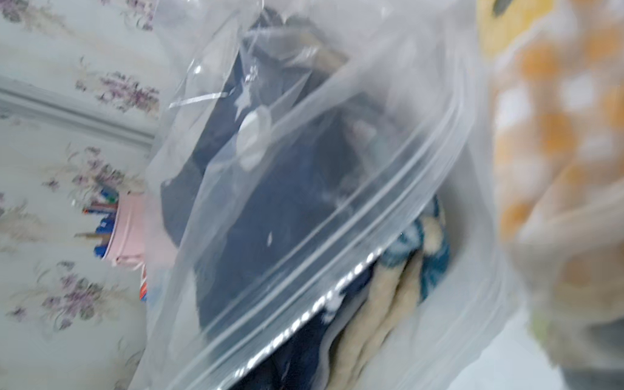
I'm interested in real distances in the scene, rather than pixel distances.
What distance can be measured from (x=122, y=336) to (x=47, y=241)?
204mm

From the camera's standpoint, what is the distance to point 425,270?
0.233 meters

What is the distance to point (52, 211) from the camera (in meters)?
0.826

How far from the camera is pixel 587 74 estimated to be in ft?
0.404

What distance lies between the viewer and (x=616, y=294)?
107 millimetres

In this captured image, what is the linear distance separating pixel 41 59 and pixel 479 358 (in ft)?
2.697

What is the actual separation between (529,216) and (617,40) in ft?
0.204

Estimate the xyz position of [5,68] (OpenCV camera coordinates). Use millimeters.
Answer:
(-509, -200, 792)

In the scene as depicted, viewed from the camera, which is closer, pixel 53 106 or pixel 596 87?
pixel 596 87

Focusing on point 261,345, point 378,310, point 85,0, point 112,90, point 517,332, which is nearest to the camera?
point 261,345

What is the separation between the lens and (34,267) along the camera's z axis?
0.786m

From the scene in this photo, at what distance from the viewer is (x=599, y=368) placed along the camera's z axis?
118 millimetres

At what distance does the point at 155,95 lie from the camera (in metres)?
0.831

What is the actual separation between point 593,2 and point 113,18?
703 millimetres

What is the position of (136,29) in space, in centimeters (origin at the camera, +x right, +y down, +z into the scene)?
(-26.7, -24.3, 69.8)

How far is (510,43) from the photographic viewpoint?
0.147 metres

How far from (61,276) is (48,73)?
1.086 ft

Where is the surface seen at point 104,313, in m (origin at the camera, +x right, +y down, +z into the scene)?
(-0.367, 0.201, 0.818)

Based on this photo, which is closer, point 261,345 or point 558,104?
point 558,104

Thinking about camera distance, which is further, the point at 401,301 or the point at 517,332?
the point at 401,301

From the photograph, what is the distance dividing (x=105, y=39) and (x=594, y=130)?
75.9cm

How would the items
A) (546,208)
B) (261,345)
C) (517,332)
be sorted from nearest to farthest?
(546,208) < (261,345) < (517,332)

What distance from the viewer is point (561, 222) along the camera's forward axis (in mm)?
106
